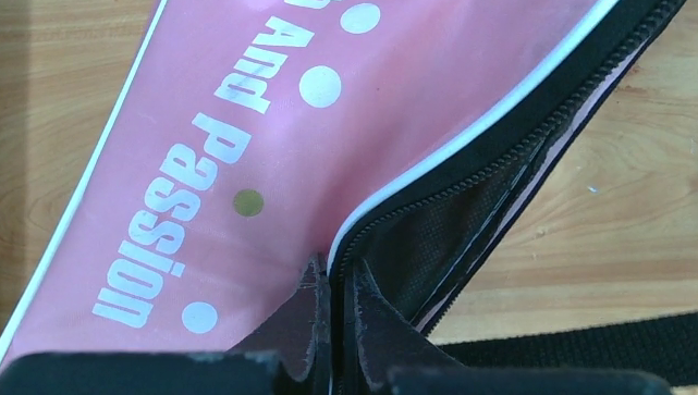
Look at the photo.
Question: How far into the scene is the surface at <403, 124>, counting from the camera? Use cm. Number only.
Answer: 15

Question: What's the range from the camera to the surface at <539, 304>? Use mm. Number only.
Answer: 186

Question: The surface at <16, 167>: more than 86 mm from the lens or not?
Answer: Yes

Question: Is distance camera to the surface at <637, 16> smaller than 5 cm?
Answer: No

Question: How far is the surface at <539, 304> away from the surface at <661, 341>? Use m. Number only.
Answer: 0.06

